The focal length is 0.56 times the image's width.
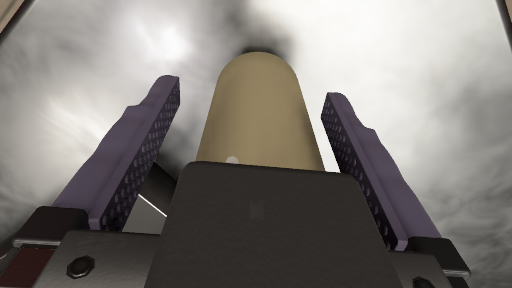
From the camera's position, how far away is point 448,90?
26.0 cm

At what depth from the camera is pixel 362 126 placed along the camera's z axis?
134 mm

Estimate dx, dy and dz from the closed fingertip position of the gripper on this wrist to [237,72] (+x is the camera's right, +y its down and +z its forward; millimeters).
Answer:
(-11, -22, 33)

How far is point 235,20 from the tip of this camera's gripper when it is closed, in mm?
92

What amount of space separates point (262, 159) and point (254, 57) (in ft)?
0.40

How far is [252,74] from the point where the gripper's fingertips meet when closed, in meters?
0.03

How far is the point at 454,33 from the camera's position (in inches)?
9.14

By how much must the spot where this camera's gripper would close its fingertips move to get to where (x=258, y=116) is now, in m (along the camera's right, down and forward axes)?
(0.003, 0.013, -0.023)

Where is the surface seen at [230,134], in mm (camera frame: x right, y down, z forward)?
(-12, -4, 135)

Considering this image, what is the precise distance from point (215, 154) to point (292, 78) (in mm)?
106

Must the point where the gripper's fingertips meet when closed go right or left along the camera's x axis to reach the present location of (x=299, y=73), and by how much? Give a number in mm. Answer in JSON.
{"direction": "right", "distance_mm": 39}

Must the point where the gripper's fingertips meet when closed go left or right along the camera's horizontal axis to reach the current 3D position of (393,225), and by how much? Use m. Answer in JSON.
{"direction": "right", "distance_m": 0.042}

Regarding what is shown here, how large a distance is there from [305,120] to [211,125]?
5.2cm

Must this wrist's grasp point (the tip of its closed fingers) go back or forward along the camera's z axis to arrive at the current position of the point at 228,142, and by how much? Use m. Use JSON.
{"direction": "back", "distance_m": 0.037}

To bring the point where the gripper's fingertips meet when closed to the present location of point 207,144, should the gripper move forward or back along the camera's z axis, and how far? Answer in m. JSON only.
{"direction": "back", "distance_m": 0.024}

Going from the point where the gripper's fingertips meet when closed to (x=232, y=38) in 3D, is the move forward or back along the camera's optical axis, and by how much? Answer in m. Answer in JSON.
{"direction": "forward", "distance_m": 0.068}

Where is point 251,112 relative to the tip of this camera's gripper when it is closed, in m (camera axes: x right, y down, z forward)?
(0.000, 0.010, -0.019)

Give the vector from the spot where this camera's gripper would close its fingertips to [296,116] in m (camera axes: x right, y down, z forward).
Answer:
(0.023, 0.012, -0.010)

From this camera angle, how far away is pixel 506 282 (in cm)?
43.2

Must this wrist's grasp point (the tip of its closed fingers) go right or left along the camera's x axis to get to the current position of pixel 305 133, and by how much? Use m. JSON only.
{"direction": "right", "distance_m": 0.026}
